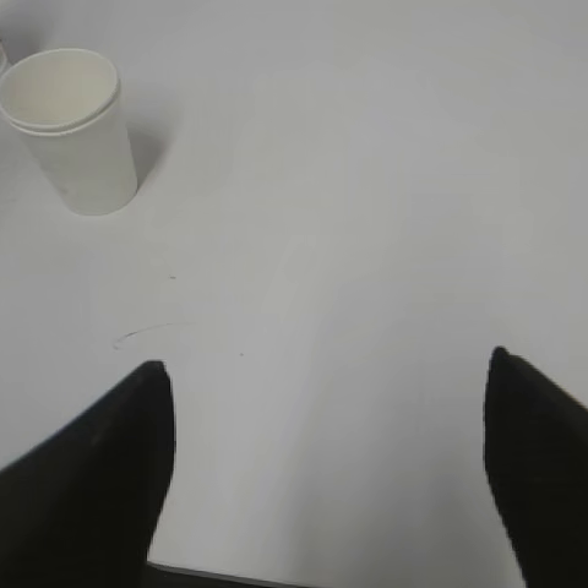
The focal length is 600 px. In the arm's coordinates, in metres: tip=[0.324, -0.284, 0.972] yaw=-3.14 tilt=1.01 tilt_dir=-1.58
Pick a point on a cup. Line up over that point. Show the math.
Cup: pixel (59, 94)
Going straight down, the gripper lands at: (314, 555)
Gap right in the picture ≈ -0.164 m
Gap up in the picture ≈ 0.263 m
Picture right, in the arm's axes = (cos(yaw), sin(yaw)) = (cos(-3.14), sin(-3.14)) = (-1.000, -0.002)
Picture up, in the arm's axes = (-sin(yaw), cos(yaw)) = (0.002, -1.000)
Move = gap right × picture right + gap up × picture up = -0.164 × (-1.000, -0.002) + 0.263 × (0.002, -1.000) = (0.165, -0.263) m
New position = tip + move = (0.324, -0.284) + (0.165, -0.263) = (0.489, -0.547) m
Distance to move = √(0.165² + (-0.263)²) = 0.310 m
Lined up before moving (within 0.02 m)? 0.310 ≥ 0.02, so no
